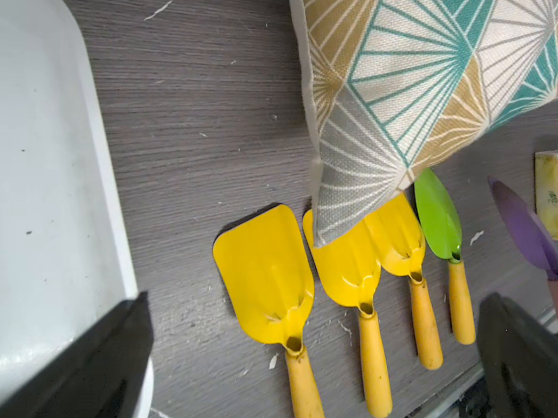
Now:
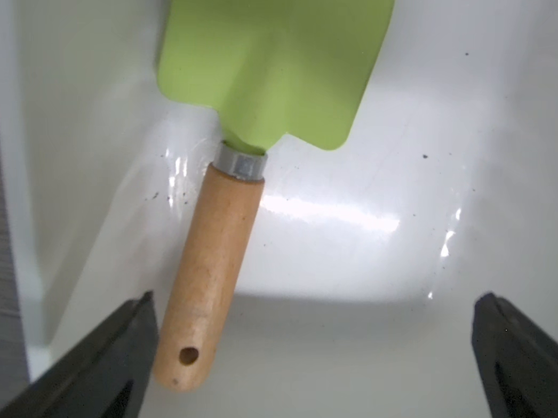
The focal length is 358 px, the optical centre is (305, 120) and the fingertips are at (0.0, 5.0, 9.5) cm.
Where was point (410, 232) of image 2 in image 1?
[52, 295]
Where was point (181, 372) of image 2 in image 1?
out of view
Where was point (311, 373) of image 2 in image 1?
out of view
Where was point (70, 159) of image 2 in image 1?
out of view
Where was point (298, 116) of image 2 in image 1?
out of view
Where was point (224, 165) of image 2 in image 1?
out of view
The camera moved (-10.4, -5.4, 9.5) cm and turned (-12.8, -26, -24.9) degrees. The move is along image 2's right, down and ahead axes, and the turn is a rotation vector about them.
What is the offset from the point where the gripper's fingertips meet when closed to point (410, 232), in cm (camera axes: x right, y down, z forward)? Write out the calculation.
In image 1: (52, 295)
Lens distortion: small
Corrected for the turn = (52, 295) rotated by (12.8, 26, 24.9) degrees = (228, 120)
Shift in x = 228 - 410 = -182 px
Pixels from centre = 228 - 305 = -77 px
Depth = (focal length * move right - pixels from centre * move ahead) / shift = (358 * (-10.4) - (-77) * 9.5) / (-182) = (-3723.2 - (-731.5)) / (-182) = -2991.7 / (-182) = 16.4 cm
Right of the camera: about 4.8 cm
Down from the camera: about 4.8 cm
From the fingertips = (right, down, depth) - fingertips = (4.8, 4.8, 16.4) - (0.0, 5.0, 9.5) = (4.8, -0.2, 6.9) cm
Would closing now pinch that exact spot? no
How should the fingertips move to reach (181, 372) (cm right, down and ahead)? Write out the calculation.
In image 1: out of view, so can't triangulate
Estimated depth: about 12.8 cm
Right of the camera: about -4.5 cm
Down from the camera: about 8.5 cm
From the fingertips = (right, down, depth) - fingertips = (-4.5, 8.5, 12.8) - (0.0, 5.0, 9.5) = (-4.5, 3.5, 3.3) cm
Would closing now pinch that exact spot? no
